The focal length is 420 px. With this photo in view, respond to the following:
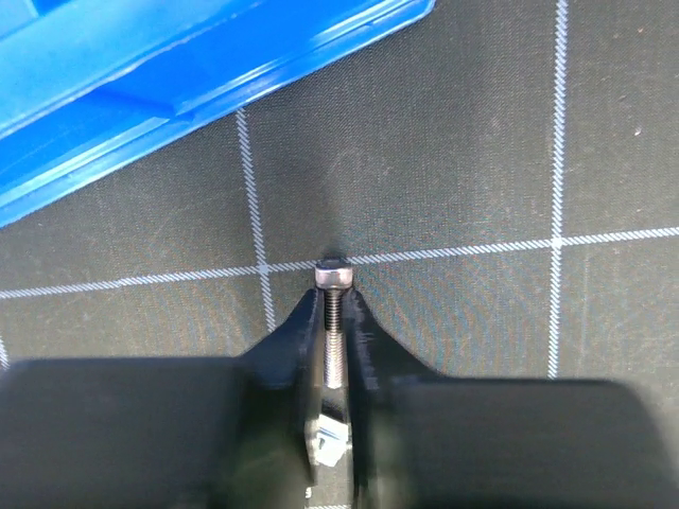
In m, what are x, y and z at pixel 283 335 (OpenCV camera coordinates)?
(-0.014, 0.020, 0.100)

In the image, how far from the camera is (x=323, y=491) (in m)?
0.174

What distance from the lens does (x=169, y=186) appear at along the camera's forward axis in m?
0.145

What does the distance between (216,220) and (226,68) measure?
5.5cm

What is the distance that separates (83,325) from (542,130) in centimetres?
18.1

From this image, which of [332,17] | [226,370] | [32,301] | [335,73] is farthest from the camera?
[32,301]

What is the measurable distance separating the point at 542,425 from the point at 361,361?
2.14 inches

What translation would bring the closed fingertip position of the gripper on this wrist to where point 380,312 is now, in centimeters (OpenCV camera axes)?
(1.7, 0.4, 0.4)

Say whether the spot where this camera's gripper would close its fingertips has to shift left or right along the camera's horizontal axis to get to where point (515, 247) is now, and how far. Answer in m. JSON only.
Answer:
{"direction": "right", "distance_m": 0.064}

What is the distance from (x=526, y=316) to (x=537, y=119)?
0.070 metres

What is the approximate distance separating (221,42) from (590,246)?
134 mm

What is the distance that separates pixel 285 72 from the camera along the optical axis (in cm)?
12.6

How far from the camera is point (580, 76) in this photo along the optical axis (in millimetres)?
132

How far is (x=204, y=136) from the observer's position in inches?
5.53

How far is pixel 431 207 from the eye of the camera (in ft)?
0.472

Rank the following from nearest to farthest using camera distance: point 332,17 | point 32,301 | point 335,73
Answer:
point 332,17 → point 335,73 → point 32,301

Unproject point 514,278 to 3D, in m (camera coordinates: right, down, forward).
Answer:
(0.062, 0.009, 0.149)

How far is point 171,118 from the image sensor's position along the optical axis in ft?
0.391

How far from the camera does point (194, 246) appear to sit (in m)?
0.150

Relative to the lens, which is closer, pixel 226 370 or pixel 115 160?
pixel 226 370

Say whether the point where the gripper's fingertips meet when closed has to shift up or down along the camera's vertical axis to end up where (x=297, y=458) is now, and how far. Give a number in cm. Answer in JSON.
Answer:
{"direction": "down", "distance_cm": 1.8}

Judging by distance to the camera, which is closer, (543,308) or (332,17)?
(332,17)

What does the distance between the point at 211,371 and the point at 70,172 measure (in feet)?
0.399

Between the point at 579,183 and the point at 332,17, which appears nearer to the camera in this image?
the point at 332,17

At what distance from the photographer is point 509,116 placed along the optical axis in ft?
0.446

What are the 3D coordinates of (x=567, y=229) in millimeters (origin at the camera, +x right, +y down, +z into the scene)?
(79, -9, 144)

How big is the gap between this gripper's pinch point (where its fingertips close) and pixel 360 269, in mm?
16
